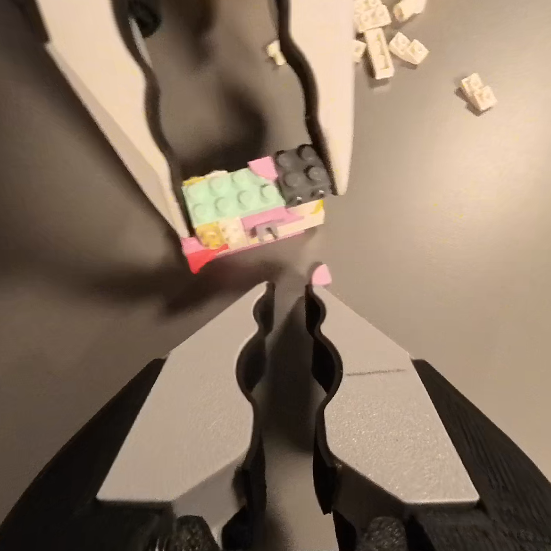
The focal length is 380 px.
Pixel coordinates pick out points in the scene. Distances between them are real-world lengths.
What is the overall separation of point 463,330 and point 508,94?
0.374ft

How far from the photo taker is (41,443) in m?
0.142

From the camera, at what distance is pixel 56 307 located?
160 mm

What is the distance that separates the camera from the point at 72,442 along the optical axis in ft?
0.238

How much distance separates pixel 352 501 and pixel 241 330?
2.13 inches

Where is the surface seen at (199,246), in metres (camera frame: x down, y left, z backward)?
(-0.009, 0.028, -0.147)

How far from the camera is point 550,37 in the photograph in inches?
7.51

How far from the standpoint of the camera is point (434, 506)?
0.190 feet

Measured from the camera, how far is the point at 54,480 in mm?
65

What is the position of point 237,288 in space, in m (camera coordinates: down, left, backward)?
(0.007, 0.015, -0.159)

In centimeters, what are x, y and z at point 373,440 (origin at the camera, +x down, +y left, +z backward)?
(3.3, -1.9, -7.0)

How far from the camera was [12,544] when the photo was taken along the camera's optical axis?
55 mm

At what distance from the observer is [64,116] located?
19.1 centimetres

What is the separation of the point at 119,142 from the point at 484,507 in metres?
0.135

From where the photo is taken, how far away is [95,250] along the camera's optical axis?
0.550 feet
